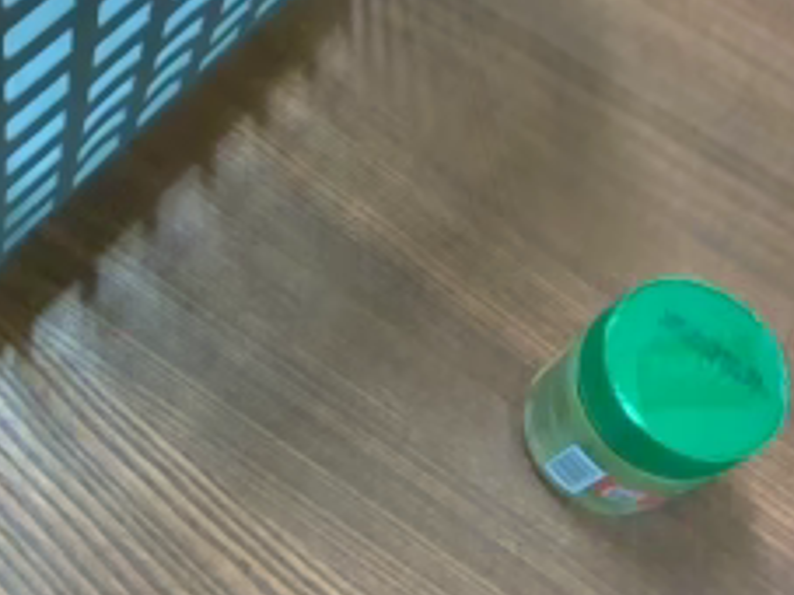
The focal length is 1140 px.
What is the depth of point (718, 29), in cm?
56.7
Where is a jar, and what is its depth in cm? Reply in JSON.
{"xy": [659, 400], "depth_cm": 37.4}
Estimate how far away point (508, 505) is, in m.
0.436
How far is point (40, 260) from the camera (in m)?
0.462
